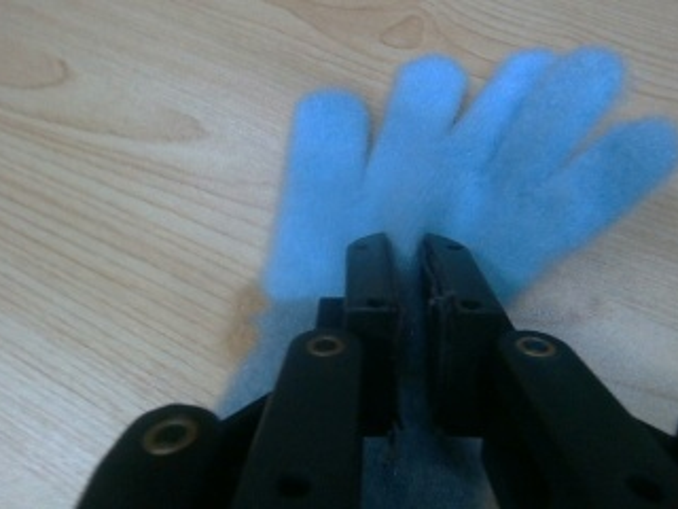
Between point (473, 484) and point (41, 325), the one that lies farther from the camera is point (41, 325).
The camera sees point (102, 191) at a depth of 12.9 centimeters.
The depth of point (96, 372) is 11.3 centimeters.
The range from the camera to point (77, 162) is 13.3 centimeters.
